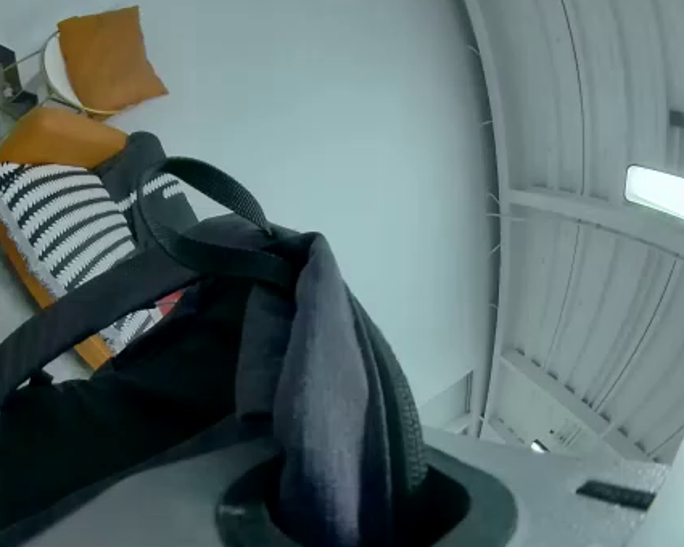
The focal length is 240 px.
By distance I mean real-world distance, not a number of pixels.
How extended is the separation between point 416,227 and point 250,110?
1305 mm

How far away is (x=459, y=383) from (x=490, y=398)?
0.681 m

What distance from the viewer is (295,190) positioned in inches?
53.72

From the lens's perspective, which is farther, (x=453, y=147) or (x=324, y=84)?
(x=453, y=147)

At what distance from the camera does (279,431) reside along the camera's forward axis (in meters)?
0.077

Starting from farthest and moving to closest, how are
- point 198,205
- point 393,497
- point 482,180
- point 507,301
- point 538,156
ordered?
point 507,301 > point 482,180 > point 538,156 > point 198,205 > point 393,497

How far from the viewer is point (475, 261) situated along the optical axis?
6.947 ft

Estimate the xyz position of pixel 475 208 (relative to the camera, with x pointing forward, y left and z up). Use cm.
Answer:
(189.2, -112.6, 57.7)

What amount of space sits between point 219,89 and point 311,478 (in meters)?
1.523

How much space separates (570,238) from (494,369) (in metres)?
2.108

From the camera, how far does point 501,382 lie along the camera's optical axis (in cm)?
291.8

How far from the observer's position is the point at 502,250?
1989 millimetres

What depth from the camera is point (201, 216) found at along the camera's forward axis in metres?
1.213

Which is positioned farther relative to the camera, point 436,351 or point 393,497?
point 436,351

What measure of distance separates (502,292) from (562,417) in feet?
6.009

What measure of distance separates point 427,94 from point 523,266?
5.783 ft

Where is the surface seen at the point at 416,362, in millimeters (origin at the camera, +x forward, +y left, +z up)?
(2309, -759, -911)

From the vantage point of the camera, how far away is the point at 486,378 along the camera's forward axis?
3.163 meters

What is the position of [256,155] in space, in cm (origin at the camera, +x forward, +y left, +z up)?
(122.3, 45.5, 63.7)

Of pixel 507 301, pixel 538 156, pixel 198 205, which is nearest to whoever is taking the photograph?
pixel 198 205

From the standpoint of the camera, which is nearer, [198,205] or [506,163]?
[198,205]

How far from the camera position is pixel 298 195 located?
4.528 feet

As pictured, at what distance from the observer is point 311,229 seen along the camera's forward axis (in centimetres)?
147.7
